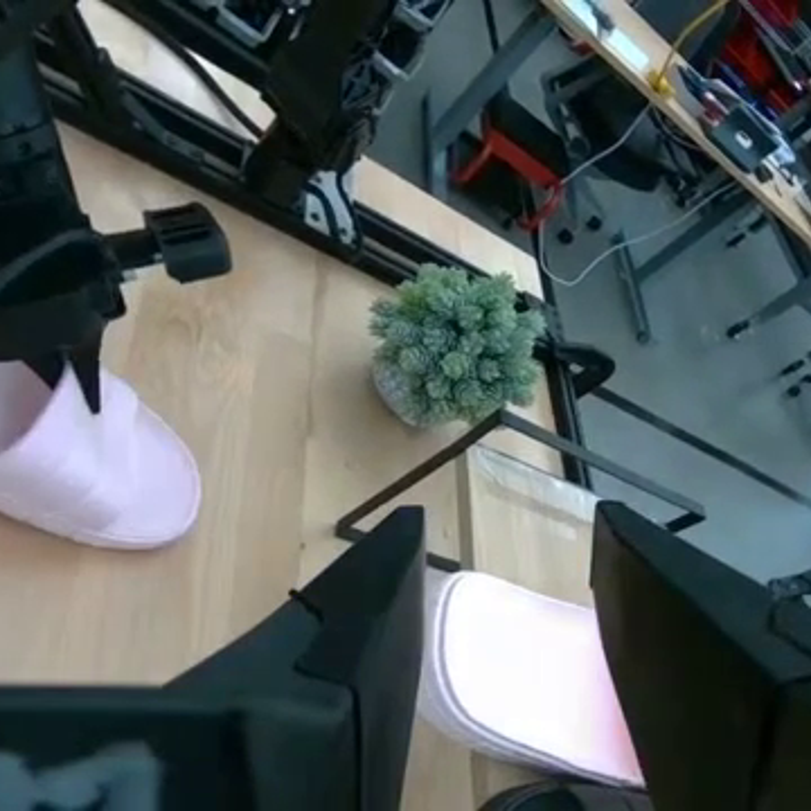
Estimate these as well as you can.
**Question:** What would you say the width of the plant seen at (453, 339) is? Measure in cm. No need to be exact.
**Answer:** Around 13 cm

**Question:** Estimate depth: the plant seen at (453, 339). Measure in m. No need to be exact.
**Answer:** Around 0.55 m

